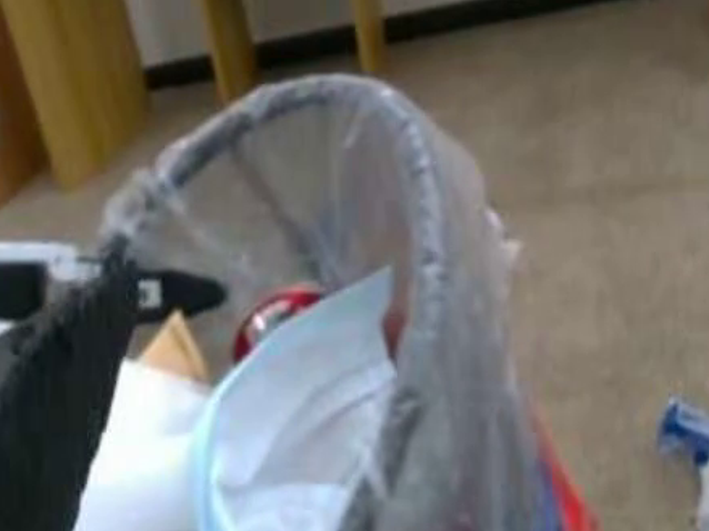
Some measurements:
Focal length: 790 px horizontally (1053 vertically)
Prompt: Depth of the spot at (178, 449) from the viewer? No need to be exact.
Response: 29cm

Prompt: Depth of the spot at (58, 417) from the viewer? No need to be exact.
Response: 10cm

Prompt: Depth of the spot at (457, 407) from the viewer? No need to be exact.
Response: 22cm

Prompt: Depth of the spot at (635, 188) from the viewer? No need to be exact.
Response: 111cm

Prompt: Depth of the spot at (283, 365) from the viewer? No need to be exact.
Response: 30cm

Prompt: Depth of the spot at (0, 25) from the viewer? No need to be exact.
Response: 172cm

